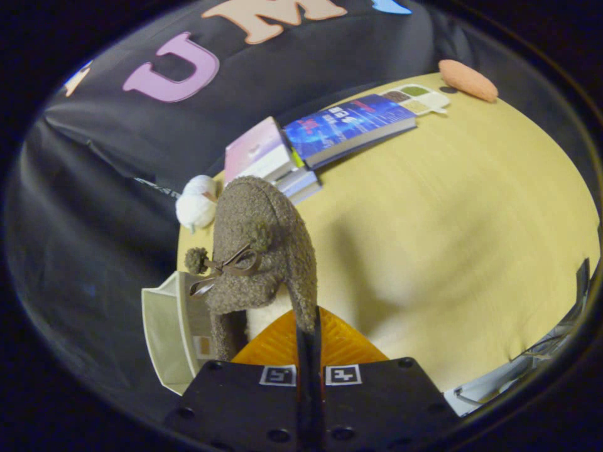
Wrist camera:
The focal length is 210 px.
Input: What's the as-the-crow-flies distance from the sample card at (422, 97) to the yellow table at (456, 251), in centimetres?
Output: 46.3
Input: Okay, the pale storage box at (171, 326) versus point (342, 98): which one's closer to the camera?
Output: pale storage box at (171, 326)
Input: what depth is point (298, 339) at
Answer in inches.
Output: 3.7
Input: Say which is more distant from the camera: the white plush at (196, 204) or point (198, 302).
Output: white plush at (196, 204)
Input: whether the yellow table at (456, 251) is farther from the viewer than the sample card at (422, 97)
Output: No
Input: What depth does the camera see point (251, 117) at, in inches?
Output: 25.4
